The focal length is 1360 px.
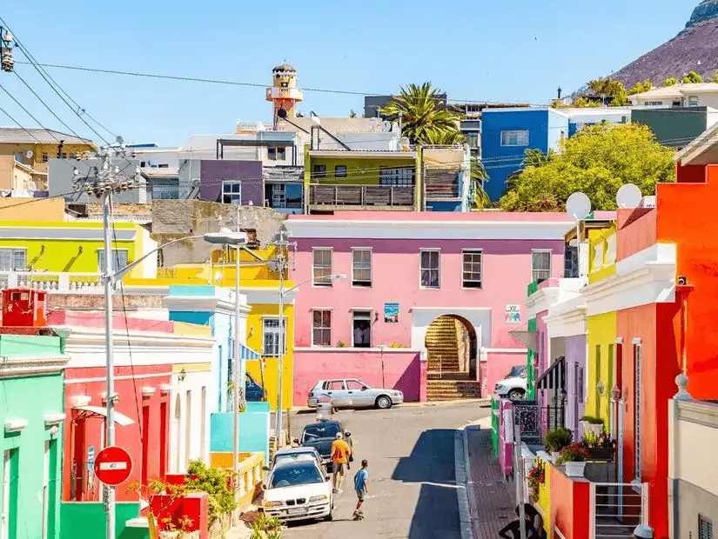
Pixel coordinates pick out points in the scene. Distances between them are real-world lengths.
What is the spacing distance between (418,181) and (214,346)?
35019 millimetres

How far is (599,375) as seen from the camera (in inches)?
1021

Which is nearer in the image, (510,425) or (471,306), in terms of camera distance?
(510,425)

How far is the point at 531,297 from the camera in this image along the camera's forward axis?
3909 cm

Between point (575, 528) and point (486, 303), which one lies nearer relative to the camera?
point (575, 528)

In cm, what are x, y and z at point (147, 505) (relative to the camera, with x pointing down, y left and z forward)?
(423, 379, 2442)

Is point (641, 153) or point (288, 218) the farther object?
point (641, 153)

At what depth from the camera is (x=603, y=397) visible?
24922 millimetres

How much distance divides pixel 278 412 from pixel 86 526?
2151 centimetres

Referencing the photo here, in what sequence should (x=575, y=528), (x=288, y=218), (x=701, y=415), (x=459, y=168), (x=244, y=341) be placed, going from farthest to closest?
(x=459, y=168), (x=288, y=218), (x=244, y=341), (x=575, y=528), (x=701, y=415)

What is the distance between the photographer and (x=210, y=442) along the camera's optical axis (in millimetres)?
36688

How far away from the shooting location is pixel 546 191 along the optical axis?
77.2 metres

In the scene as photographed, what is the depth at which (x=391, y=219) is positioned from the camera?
185 feet

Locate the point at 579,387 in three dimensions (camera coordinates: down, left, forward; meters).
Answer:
(2.54, -4.74, 29.33)

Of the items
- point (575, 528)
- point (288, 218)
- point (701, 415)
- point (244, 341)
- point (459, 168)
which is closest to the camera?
point (701, 415)

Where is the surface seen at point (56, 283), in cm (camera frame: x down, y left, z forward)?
(42, 880, 3962)

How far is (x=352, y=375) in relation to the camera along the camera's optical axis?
55.4 metres

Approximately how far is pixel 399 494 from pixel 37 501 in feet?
50.3

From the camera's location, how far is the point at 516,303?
185 ft

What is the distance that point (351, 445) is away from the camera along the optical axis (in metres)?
39.5

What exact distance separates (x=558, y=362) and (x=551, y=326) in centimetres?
175

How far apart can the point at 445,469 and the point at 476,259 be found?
64.5 ft

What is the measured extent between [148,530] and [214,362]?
15.0 meters
